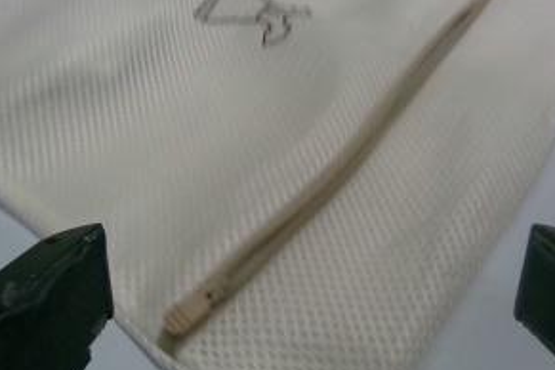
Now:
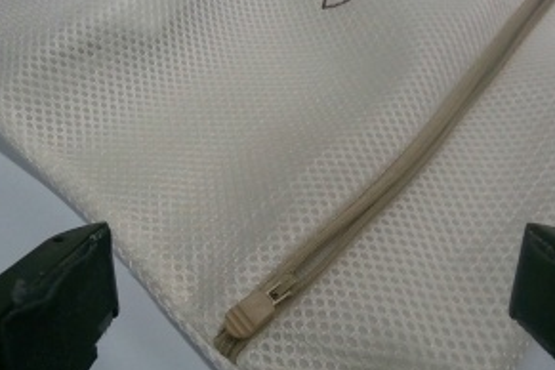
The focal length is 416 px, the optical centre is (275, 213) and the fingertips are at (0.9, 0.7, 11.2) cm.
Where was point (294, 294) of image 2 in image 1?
[228, 294]
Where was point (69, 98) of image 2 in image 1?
[32, 133]
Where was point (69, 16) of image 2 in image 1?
[33, 62]
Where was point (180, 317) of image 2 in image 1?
[128, 321]
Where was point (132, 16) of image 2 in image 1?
[91, 59]
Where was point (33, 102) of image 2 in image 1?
out of view
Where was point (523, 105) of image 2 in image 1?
[438, 117]
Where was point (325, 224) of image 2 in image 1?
[258, 231]
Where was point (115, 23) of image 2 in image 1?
[75, 66]
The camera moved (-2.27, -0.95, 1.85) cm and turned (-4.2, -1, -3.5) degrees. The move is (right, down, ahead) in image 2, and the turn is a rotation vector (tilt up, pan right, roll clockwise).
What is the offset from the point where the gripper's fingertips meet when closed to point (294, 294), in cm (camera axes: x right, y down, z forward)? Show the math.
Match in image 1: (228, 294)
Lens distortion: small
With the camera's turn undone = (228, 294) rotated by (4.2, 1, 3.5) degrees = (232, 260)
Shift in x = 232 - 294 = -62 px
Pixels from centre = 232 - 275 = -43 px
Depth = (focal length · move right - pixels from centre · move ahead) / shift = (416 · (-2.27) - (-43) · 1.85) / (-62) = (-944.32 - (-79.55)) / (-62) = -864.77 / (-62) = 13.9 cm
Right of the camera = (x - centre x) · depth / focal length = (294 - 275) · 13.9 / 416 = 0.6 cm
Down from the camera = (y - centre y) · depth / focal length = (294 - 213) · 13.9 / 416 = 2.7 cm
Offset = (right, down, depth) - fingertips = (0.6, 2.7, 13.9) - (0.9, 0.7, 11.2) = (-0.3, 2.0, 2.7) cm
Is that point where the fingertips would close? no
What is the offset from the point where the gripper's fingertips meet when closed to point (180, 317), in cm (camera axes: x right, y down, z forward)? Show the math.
Match in image 1: (128, 321)
Lens distortion: small
With the camera's turn undone = (128, 321) rotated by (4.2, 1, 3.5) degrees = (133, 280)
Shift in x = 133 - 180 = -47 px
Pixels from centre = 133 - 275 = -142 px
Depth = (focal length · move right - pixels from centre · move ahead) / shift = (416 · (-2.27) - (-142) · 1.85) / (-47) = (-944.32 - (-262.7)) / (-47) = -681.62 / (-47) = 14.5 cm
Right of the camera = (x - centre x) · depth / focal length = (180 - 275) · 14.5 / 416 = -3.3 cm
Down from the camera = (y - centre y) · depth / focal length = (317 - 213) · 14.5 / 416 = 3.6 cm
Offset = (right, down, depth) - fingertips = (-3.3, 3.6, 14.5) - (0.9, 0.7, 11.2) = (-4.2, 2.9, 3.3) cm
Is that point where the fingertips would close? no
